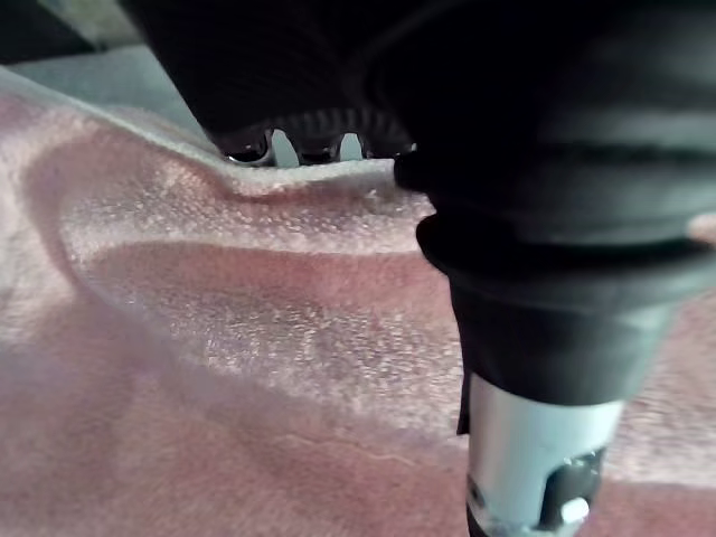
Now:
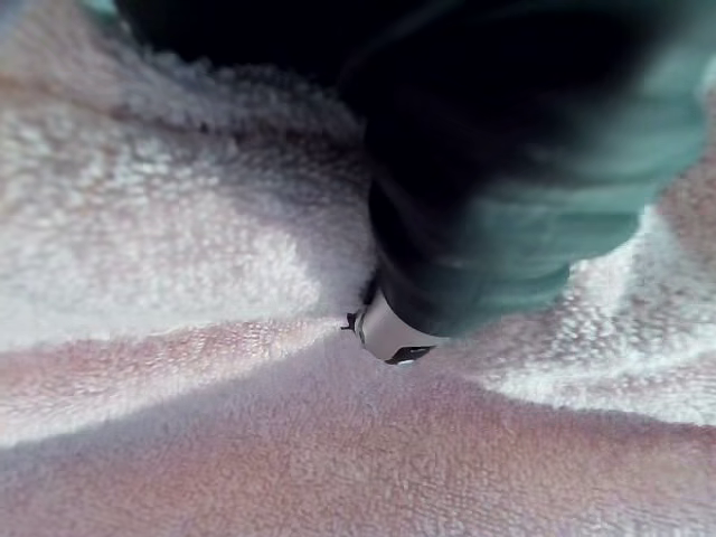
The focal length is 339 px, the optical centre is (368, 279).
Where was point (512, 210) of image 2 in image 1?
moved
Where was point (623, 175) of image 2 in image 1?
out of view
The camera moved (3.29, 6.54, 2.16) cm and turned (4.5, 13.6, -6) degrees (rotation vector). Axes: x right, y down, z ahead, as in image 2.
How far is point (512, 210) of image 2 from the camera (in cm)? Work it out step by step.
Match in image 1: it moved, so can't triangulate
Estimated depth ~ 7.7 cm
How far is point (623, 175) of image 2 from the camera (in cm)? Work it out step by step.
Match in image 1: out of view, so can't triangulate
Estimated depth ~ 6.6 cm
